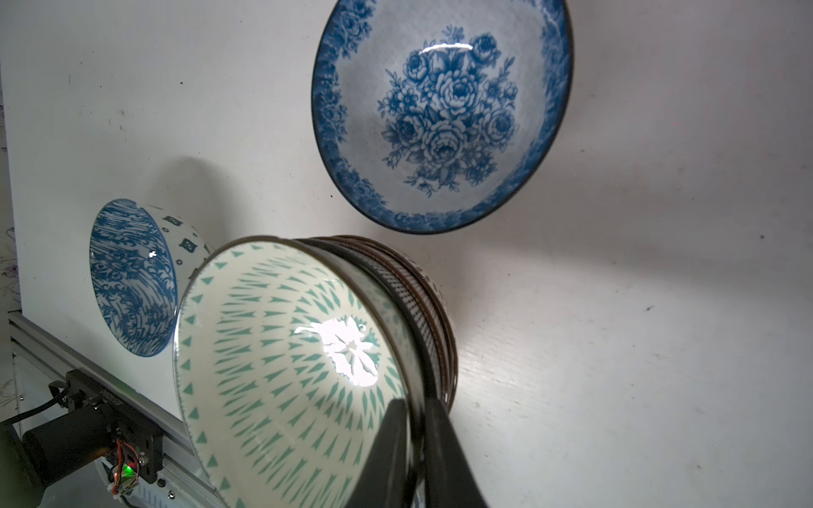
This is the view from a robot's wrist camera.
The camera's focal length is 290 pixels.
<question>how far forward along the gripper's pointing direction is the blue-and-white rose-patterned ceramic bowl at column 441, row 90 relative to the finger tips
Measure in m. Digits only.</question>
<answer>0.121</answer>
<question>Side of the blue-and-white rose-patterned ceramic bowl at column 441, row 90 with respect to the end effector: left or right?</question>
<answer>right</answer>
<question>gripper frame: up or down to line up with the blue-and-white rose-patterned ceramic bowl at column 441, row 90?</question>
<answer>up</answer>
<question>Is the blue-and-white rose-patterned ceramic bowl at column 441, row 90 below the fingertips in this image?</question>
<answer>no</answer>
